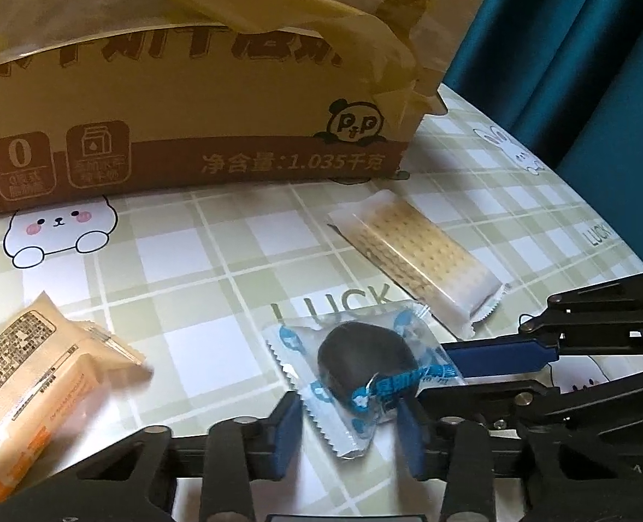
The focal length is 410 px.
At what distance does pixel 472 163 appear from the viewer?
1.163ft

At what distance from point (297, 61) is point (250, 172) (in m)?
0.07

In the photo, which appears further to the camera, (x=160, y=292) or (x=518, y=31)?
(x=518, y=31)

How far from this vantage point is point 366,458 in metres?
0.14

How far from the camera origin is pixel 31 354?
0.10m

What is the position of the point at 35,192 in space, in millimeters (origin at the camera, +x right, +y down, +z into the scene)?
(-140, -37, 161)

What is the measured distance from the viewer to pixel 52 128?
0.14 meters

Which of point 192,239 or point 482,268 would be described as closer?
point 192,239

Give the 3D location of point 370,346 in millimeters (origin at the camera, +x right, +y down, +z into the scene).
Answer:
(19, 33, 152)

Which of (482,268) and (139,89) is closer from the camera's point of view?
(139,89)

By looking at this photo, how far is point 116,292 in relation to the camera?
0.508 feet

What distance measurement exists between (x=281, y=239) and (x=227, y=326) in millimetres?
60

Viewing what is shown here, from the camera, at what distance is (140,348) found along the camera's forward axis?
0.14 m

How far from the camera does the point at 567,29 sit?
472 millimetres

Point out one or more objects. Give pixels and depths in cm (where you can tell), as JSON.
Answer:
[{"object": "clear blue-printed wrapper", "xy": [364, 360]}, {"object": "cracker pack", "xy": [419, 256], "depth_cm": 20.2}, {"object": "orange snack pack", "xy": [0, 401]}, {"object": "taped cardboard box", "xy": [191, 73], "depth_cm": 16.0}]

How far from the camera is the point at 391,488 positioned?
0.13 metres

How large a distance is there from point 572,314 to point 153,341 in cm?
18.4

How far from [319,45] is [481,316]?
0.16 m
